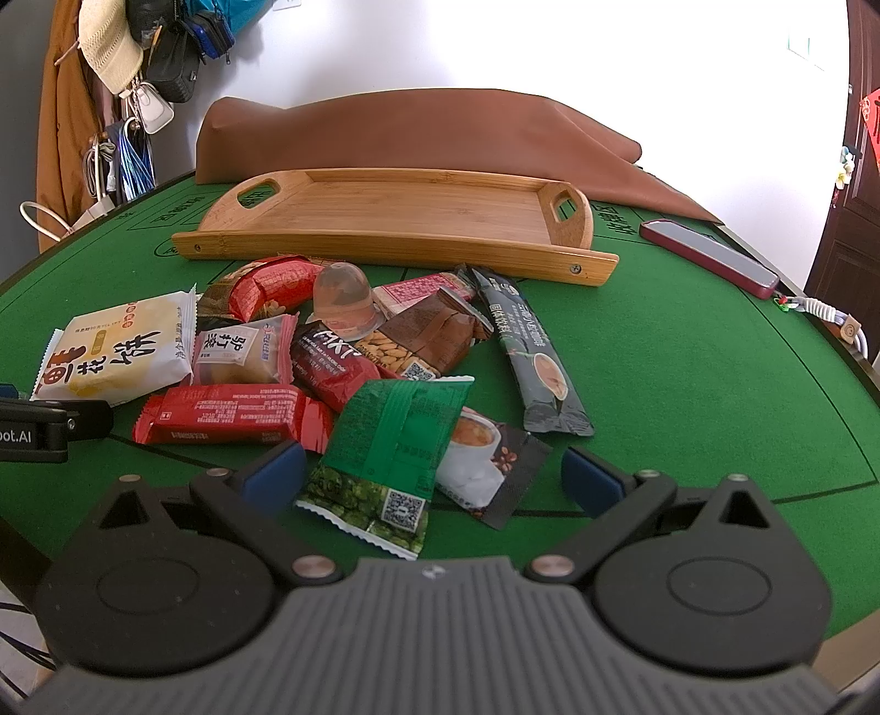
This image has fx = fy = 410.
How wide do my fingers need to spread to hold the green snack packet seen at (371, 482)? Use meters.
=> Just about 0.040 meters.
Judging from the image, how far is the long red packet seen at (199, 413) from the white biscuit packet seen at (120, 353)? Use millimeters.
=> Roughly 64 millimeters in a straight line.
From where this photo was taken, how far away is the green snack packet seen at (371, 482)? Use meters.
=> Roughly 0.137 meters from the viewpoint.
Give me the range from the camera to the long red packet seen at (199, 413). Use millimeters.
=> Looks like 160 millimeters.
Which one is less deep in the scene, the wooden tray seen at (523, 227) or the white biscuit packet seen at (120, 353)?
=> the white biscuit packet
